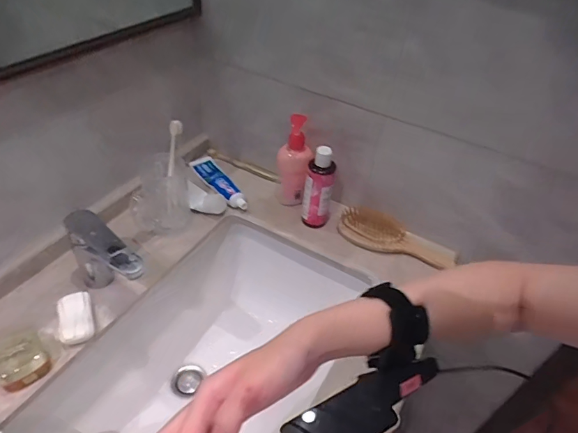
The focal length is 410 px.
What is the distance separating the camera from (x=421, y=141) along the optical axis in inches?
26.89

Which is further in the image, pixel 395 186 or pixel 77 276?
pixel 395 186

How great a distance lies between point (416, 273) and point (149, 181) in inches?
19.29

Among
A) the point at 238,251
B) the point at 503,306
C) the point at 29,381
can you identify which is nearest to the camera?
the point at 503,306

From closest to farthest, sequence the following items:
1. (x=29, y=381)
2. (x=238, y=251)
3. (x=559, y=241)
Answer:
(x=29, y=381) < (x=559, y=241) < (x=238, y=251)

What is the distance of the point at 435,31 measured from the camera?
648mm

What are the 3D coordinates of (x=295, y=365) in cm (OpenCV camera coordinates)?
(0.5, 10.6, 29.4)

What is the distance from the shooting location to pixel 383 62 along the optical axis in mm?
621

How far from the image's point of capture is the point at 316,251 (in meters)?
0.772

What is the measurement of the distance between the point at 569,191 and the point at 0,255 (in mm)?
867

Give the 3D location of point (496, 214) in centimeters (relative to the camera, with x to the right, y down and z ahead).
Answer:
(34.1, -0.4, 68.2)

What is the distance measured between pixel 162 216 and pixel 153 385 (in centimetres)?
30.9

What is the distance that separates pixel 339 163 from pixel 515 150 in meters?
0.305

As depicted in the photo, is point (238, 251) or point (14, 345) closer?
point (14, 345)

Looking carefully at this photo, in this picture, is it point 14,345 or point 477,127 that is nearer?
point 14,345

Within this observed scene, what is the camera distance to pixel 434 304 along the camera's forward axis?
349 millimetres

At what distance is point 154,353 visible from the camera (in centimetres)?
77.9

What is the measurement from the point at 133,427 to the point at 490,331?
0.584 metres

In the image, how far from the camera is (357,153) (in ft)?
2.524

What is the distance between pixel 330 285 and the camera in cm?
79.8

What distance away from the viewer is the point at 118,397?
2.343 ft

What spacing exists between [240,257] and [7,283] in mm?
391

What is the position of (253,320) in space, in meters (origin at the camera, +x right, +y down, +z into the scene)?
(-0.072, 0.210, 0.835)
